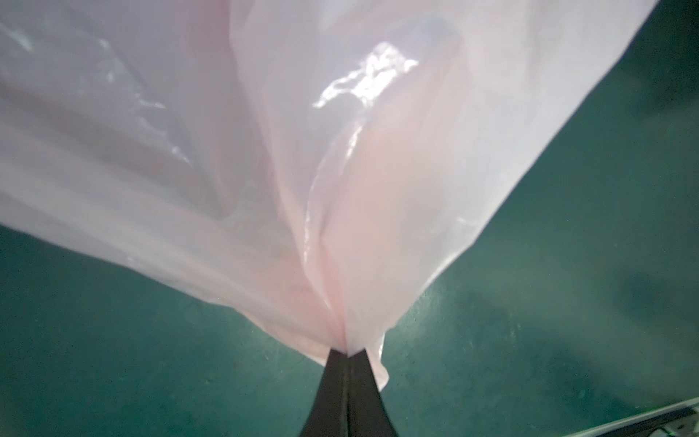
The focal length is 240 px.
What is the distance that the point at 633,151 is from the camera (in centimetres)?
23.0

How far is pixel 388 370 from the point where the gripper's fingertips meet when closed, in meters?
0.13

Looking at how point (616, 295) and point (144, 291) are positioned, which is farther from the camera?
point (616, 295)

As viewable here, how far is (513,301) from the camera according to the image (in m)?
0.23

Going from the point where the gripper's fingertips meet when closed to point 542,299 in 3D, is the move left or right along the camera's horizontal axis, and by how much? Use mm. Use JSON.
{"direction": "right", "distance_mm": 191}

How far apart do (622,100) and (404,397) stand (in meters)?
0.30

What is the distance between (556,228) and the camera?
0.22 metres

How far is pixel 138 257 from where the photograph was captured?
13.4 centimetres

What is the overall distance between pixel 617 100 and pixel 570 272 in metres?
0.15

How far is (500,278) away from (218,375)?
0.23 metres

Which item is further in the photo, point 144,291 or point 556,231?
point 556,231

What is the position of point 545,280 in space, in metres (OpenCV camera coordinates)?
(0.190, 0.061, 0.233)

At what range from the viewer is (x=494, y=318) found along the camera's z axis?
0.22 metres

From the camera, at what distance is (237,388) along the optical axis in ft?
0.56

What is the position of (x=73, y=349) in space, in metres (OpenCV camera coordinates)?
(-0.153, 0.072, 0.137)

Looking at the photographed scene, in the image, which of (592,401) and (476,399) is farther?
(592,401)

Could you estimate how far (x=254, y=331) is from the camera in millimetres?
164

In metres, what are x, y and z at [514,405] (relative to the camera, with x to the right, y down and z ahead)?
(0.173, 0.186, 0.252)

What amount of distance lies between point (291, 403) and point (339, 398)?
0.15m

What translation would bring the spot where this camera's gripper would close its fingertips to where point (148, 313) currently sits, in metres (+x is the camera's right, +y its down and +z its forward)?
(-0.116, 0.004, 0.049)

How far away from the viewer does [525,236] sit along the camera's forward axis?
214mm

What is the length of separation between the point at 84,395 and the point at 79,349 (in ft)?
0.10

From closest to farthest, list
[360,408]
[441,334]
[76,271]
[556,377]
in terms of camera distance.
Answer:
1. [360,408]
2. [76,271]
3. [441,334]
4. [556,377]

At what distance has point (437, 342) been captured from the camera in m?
0.21

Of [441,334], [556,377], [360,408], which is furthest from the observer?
[556,377]

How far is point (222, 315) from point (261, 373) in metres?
0.05

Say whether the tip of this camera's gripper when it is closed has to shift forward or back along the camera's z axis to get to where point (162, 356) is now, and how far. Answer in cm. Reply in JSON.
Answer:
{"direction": "forward", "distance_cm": 5.7}
